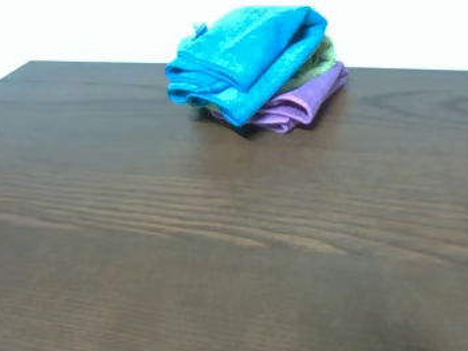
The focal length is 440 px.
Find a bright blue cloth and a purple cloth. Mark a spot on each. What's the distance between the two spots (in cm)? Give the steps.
Bright blue cloth: pixel (242, 58), depth: about 40.1 cm
Purple cloth: pixel (288, 111), depth: about 44.2 cm
Difference in the image plane: about 5.7 cm
Depth difference = 44.2 - 40.1 = 4.1 cm
Distance = sqrt(difference in the image plane^2 + depth difference^2) = sqrt(5.7^2 + 4.1^2) = 7.0 cm
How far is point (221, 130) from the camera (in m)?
0.471
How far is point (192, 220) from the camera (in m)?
0.365
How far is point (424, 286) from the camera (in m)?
0.300
